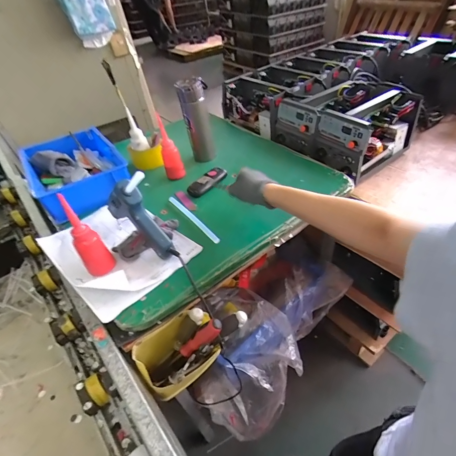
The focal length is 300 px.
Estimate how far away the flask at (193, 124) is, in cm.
79.3
